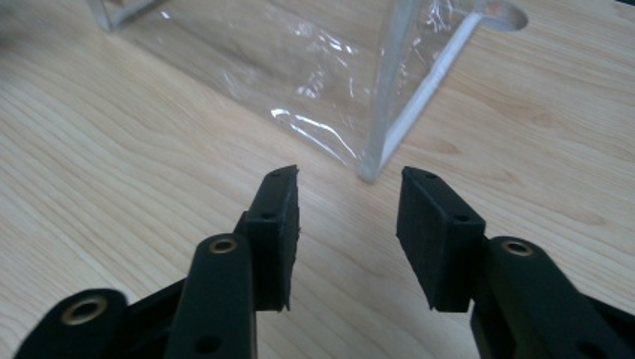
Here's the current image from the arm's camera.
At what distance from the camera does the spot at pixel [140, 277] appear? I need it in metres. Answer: About 0.156 metres.
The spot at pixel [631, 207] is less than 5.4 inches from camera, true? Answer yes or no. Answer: no
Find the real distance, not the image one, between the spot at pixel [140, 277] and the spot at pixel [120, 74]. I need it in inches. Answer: I get 6.1 inches.
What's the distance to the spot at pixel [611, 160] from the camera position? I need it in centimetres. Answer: Roughly 20.0 centimetres.
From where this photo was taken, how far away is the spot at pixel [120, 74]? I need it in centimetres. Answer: I'd say 23.3 centimetres.
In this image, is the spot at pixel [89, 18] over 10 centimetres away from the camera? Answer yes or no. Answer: yes
